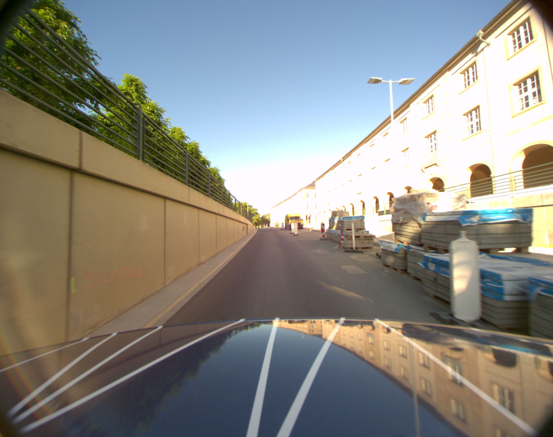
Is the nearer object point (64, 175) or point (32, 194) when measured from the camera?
point (32, 194)

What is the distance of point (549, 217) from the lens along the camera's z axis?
26.0ft

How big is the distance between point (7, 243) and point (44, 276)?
19.0 inches

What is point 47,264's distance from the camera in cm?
213

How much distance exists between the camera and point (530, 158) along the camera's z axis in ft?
46.4

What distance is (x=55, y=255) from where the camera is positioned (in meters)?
2.22

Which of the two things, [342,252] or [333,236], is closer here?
[342,252]

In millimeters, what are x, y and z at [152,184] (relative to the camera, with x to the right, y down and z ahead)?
(-2491, -715, 3878)

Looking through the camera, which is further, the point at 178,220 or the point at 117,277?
the point at 178,220

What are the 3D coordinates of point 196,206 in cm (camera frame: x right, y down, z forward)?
(-251, -44, 597)

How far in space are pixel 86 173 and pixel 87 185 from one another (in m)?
0.15

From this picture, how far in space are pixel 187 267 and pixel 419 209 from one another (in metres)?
6.02

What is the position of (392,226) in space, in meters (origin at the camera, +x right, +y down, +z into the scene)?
(3.00, 0.15, 5.09)

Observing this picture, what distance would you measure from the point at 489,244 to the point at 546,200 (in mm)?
8836

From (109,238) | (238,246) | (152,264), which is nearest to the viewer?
(109,238)

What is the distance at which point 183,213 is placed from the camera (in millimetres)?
5299

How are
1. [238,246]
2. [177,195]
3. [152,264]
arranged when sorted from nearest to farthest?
1. [152,264]
2. [177,195]
3. [238,246]

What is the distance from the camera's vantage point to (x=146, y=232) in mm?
3772

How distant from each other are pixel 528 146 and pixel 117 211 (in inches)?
821

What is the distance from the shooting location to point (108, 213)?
296 centimetres

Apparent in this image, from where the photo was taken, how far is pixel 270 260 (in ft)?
26.5

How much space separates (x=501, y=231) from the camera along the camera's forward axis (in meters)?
3.22

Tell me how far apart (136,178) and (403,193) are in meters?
27.1
